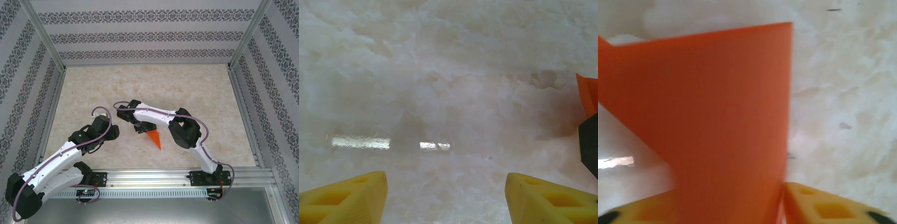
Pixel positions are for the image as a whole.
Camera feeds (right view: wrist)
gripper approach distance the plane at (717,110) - 2.6 cm
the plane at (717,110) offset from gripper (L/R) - left 1.4 cm
